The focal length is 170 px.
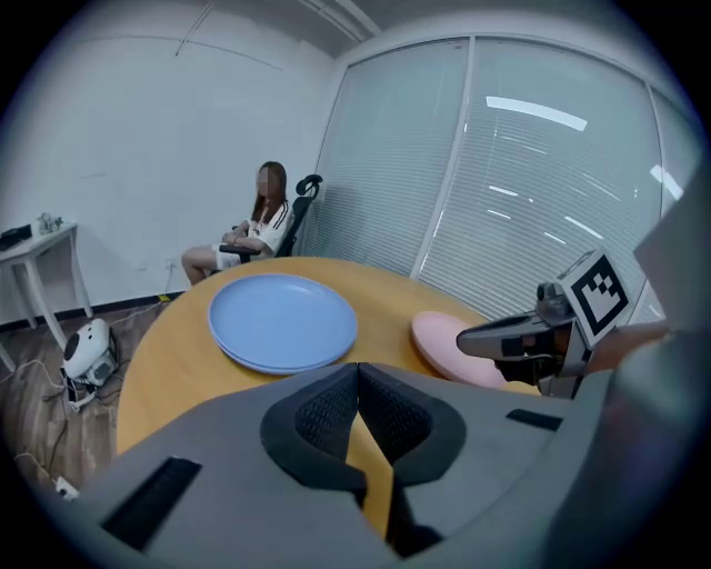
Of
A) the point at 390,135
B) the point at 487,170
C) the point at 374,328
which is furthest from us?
the point at 390,135

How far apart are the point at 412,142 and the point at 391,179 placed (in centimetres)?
25.8

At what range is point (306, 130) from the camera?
3.707 feet

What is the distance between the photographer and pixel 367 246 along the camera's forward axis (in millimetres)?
1104

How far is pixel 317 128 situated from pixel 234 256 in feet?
4.247

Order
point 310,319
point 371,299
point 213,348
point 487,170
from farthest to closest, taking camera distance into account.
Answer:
1. point 487,170
2. point 371,299
3. point 310,319
4. point 213,348

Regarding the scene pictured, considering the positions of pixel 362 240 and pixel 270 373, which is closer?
pixel 270 373

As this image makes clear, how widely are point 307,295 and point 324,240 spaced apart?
3.565ft

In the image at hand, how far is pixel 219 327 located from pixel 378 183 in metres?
1.104

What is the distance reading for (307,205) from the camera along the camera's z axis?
3.215 feet

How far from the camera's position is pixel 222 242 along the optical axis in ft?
3.117

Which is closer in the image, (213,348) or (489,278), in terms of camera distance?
(213,348)

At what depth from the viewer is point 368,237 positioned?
3.572 ft

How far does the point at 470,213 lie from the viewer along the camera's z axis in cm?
68.5

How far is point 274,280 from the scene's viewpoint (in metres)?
0.369

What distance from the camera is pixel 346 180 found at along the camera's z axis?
3.789ft

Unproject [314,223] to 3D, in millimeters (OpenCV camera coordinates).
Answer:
(-369, -535, 1447)

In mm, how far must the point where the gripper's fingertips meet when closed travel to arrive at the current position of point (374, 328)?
264

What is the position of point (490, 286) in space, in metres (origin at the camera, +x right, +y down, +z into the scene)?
(0.626, 0.014, 0.662)

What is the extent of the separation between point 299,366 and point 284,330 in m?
0.106

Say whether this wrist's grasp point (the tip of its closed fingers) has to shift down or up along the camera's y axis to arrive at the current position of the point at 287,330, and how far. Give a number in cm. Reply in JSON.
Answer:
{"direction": "down", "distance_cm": 3.0}

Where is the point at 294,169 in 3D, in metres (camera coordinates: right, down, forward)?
(-0.530, -0.992, 1.256)

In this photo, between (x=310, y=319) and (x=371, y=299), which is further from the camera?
(x=371, y=299)

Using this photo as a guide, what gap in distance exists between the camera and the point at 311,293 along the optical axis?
0.385 meters

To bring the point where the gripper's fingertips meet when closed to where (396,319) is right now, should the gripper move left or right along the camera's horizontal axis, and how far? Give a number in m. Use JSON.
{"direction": "right", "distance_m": 0.096}

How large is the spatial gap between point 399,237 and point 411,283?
0.326 m

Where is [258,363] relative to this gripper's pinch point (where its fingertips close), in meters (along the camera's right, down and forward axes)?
(-0.126, 0.044, 0.065)
